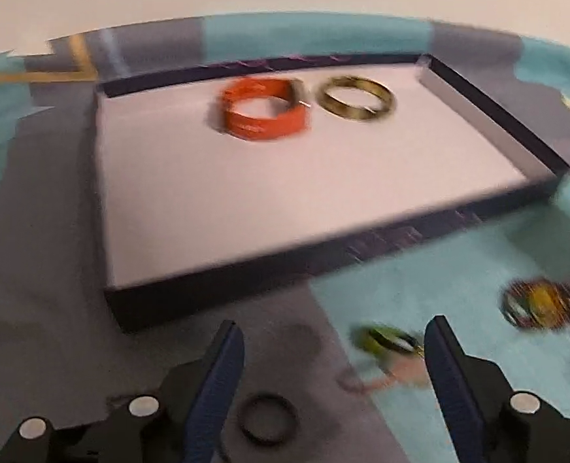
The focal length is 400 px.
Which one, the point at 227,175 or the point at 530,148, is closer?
the point at 227,175

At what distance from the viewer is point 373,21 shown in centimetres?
37.6

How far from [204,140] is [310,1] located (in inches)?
8.17

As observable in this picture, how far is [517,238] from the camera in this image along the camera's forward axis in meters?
0.22

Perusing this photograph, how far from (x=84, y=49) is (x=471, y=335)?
0.36 meters

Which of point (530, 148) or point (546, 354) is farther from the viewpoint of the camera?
point (530, 148)

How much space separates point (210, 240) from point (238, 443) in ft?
0.33

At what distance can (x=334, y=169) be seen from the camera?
24.9 centimetres

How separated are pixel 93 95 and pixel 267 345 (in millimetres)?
202

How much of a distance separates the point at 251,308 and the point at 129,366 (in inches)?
2.38

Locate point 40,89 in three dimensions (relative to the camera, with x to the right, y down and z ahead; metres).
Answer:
(-0.227, -0.125, 0.301)

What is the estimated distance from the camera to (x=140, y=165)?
238 millimetres

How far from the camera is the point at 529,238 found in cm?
22.1

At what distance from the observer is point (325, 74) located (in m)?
0.32

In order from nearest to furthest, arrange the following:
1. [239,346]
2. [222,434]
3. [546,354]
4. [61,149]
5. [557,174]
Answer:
[239,346] → [222,434] → [546,354] → [557,174] → [61,149]

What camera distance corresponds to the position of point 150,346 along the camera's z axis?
0.16 metres

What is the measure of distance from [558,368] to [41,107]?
43.2 centimetres

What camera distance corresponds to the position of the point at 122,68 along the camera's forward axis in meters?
0.32

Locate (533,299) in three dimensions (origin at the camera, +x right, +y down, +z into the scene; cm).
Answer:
(12.9, 3.7, 18.0)

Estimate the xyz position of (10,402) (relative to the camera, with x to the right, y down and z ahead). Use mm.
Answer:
(-120, 72, 131)

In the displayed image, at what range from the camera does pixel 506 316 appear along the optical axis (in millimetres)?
181

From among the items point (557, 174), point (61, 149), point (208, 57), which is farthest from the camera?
point (208, 57)

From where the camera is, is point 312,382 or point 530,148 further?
point 530,148
